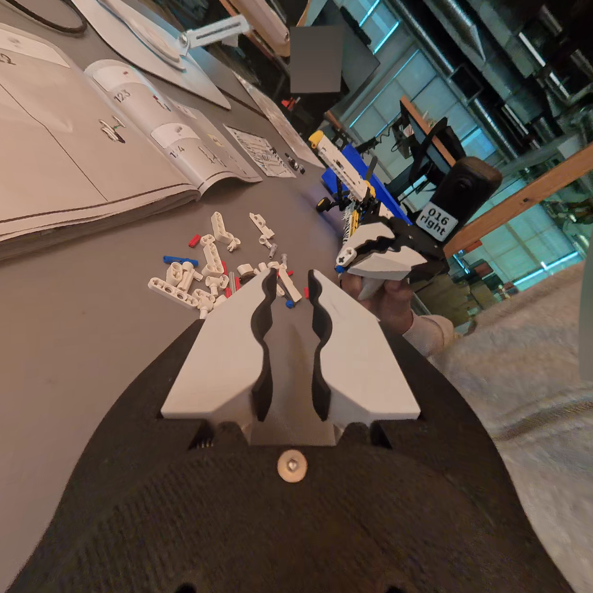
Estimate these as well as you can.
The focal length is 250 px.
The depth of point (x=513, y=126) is 4564 millimeters.
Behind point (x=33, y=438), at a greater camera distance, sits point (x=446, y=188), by 166 millimeters.
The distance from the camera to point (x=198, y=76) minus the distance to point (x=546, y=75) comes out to -2686 millimeters.
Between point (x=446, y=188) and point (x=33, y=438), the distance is 340 millimeters.
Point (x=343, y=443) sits 57 millimeters from the camera.
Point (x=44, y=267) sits 121 millimeters from the camera.
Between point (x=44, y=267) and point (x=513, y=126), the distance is 6798 millimeters.
